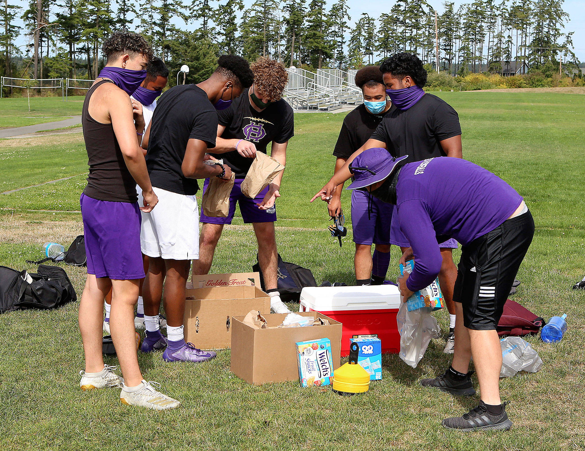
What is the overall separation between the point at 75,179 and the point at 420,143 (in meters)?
13.0

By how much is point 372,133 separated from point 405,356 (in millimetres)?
2523

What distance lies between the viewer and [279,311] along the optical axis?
495cm

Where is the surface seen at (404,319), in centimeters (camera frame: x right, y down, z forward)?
(79, 66, 369)

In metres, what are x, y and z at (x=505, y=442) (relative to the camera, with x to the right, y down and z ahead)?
(1.19, 1.21, 2.91)

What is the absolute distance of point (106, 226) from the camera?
3209 millimetres

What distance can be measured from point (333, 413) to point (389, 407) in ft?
1.22

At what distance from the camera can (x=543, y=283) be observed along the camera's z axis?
592cm

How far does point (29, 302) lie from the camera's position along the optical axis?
16.3ft

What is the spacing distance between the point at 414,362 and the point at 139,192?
2470mm

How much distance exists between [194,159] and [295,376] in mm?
1700

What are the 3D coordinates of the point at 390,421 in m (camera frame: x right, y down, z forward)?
(0.59, 1.18, 3.14)

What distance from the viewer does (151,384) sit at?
3.45m

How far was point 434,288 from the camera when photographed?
15.4 feet

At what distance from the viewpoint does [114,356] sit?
407cm

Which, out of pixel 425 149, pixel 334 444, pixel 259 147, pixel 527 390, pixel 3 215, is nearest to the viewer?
pixel 334 444

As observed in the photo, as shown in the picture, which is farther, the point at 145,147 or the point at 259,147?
the point at 259,147

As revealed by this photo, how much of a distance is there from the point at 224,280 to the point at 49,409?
1.87 meters

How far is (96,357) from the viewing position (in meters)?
3.46

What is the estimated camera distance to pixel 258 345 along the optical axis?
3535 millimetres

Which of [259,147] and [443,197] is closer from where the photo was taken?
[443,197]

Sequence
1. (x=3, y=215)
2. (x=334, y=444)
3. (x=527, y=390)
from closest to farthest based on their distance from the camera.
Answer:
1. (x=334, y=444)
2. (x=527, y=390)
3. (x=3, y=215)

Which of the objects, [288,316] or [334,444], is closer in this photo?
[334,444]
